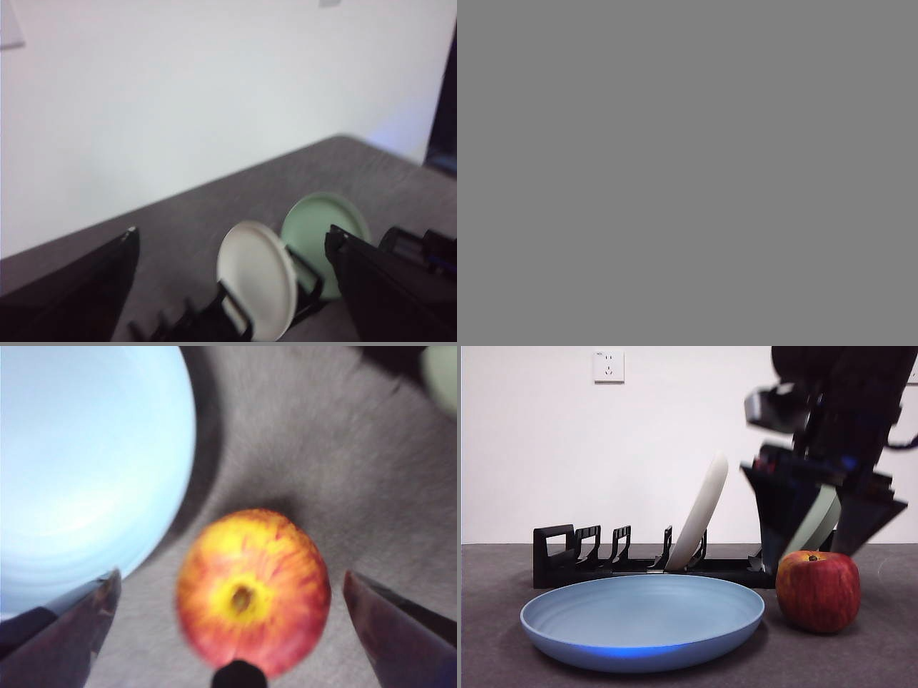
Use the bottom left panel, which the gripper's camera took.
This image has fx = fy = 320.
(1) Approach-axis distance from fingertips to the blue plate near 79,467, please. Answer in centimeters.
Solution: 7.3 centimeters along the approach axis.
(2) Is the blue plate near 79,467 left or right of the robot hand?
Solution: From what I can see, left.
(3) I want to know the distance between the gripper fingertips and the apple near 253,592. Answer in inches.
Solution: Looks like 0.4 inches.
